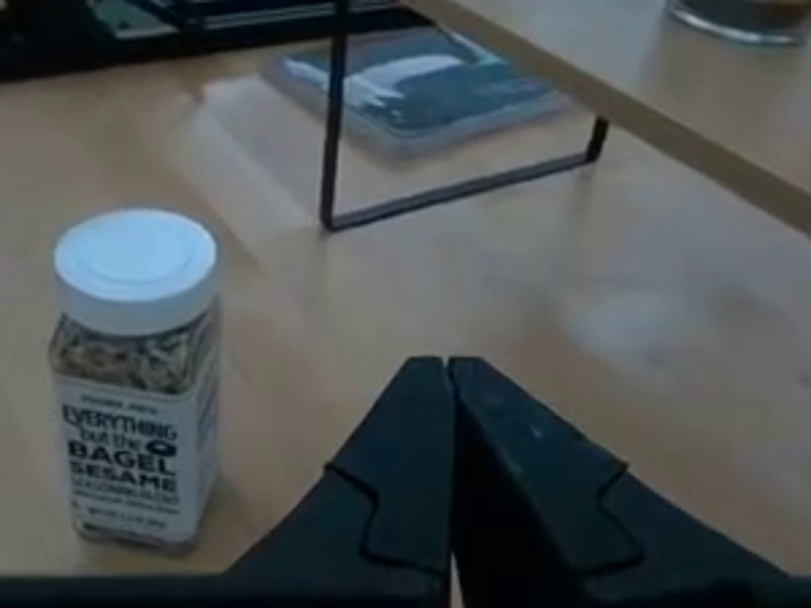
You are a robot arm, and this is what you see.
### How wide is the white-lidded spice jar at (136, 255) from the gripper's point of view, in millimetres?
about 46 mm

